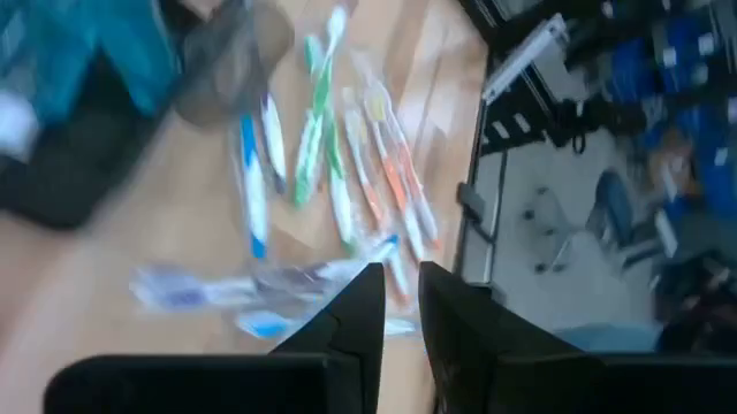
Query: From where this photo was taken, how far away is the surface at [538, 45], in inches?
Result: Roughly 21.0 inches.
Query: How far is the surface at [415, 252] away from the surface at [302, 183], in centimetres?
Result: The distance is about 14.2 centimetres.
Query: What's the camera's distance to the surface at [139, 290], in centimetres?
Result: Its depth is about 20.3 centimetres.
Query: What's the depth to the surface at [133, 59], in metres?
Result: 0.184 metres or so.
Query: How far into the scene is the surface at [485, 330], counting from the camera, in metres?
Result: Maybe 0.066 metres.
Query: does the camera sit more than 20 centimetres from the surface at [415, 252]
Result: Yes
